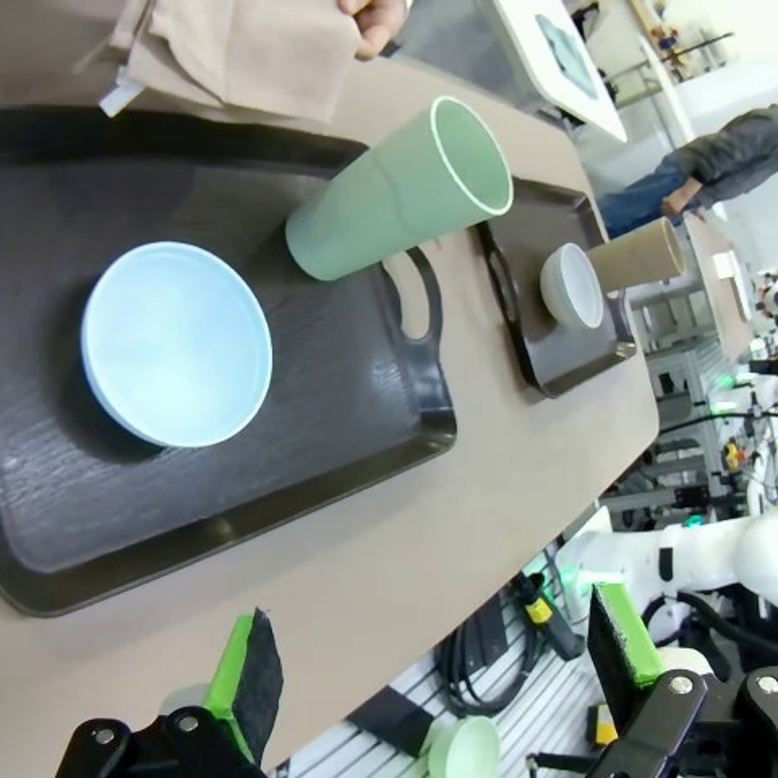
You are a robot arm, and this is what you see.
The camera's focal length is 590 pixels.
### If you ran np.fliplr on the photo, which side would the bowl at (177, 352) appear on, left or right?
a: right
b: left
a

### If the image were rotated by two quarter turns, would the bowl at (177, 352) sit on the right or left?
a: left
b: right
b

